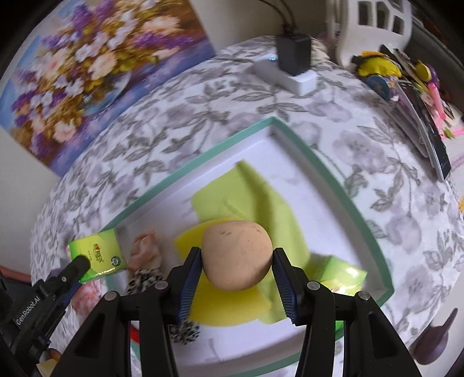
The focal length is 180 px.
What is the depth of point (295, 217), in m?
0.17
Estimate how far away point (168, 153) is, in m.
0.25
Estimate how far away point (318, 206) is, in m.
0.17
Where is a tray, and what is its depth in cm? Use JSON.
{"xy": [252, 348], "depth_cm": 14.2}
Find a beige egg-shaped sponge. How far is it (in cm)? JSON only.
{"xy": [235, 249], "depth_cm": 10.6}
